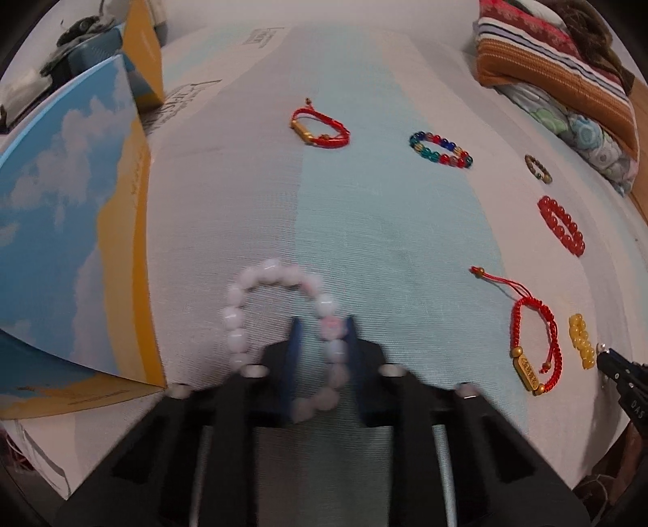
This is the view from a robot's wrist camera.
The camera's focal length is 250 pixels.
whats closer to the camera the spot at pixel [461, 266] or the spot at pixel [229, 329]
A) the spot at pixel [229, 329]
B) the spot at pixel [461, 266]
A
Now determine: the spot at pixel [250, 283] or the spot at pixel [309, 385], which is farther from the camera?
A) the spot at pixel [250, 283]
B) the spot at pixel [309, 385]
A
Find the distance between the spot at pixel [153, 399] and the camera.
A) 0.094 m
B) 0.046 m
A
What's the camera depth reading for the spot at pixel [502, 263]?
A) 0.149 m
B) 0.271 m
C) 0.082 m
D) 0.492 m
A
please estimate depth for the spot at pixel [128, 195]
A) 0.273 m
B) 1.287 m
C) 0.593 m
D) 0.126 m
D
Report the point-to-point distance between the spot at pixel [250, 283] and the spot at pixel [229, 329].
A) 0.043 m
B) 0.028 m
B
